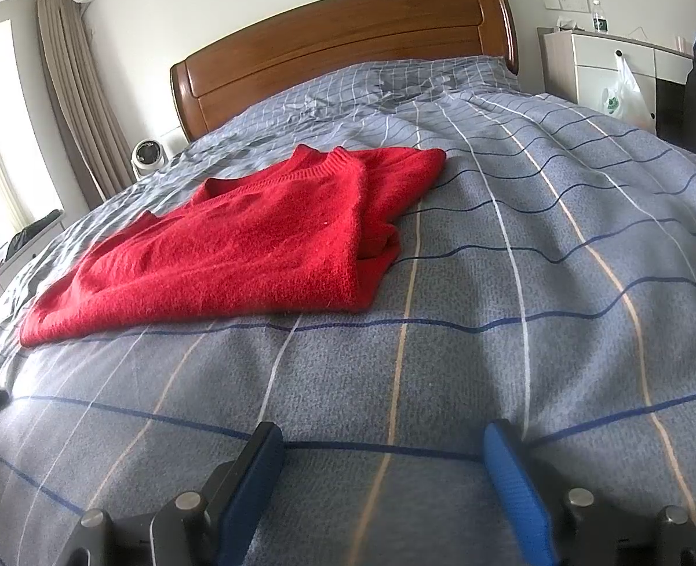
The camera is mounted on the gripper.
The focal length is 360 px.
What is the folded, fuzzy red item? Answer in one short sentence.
It is a red knitted sweater.
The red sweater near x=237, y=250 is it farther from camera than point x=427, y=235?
yes
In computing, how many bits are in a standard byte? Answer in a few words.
Eight bits
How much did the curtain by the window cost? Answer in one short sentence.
I can't tell the curtain's price from the photo.
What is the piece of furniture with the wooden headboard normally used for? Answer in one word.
Sleeping
